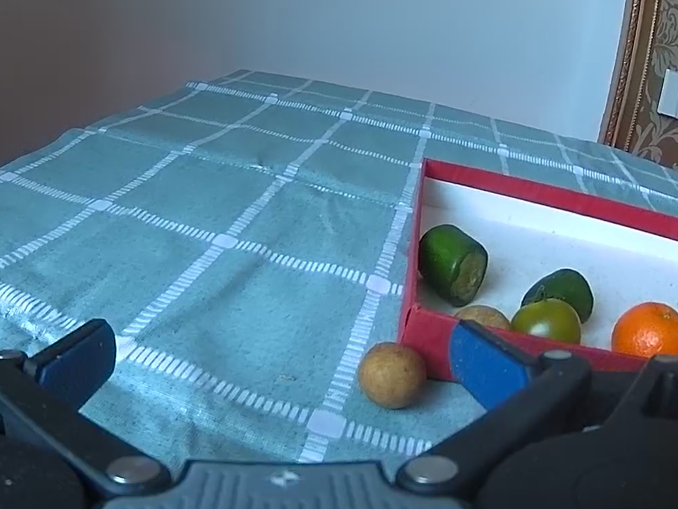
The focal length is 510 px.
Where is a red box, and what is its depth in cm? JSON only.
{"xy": [633, 231], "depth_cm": 32.6}
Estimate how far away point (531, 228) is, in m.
0.34
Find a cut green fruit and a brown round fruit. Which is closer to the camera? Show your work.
Cut green fruit: at (452, 258), depth ≈ 24.5 cm
Brown round fruit: at (391, 370), depth ≈ 18.1 cm
Compare the depths: 18.1 < 24.5
Closer: brown round fruit
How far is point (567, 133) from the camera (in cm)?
86.3
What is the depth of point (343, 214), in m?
0.34
